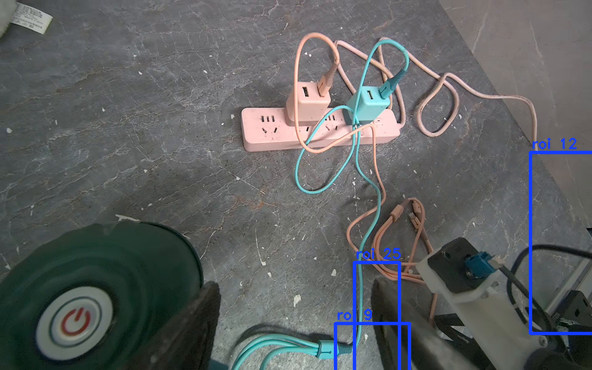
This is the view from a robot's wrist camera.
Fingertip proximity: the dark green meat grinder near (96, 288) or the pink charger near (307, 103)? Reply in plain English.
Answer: The fingertips lie closer to one of the dark green meat grinder near (96, 288) and the pink charger near (307, 103): the dark green meat grinder.
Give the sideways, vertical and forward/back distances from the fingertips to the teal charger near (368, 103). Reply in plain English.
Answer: Seen from the gripper's frame, the fingertips reach the teal charger near (368, 103) by moving 0.087 m right, 0.050 m up and 0.193 m forward.
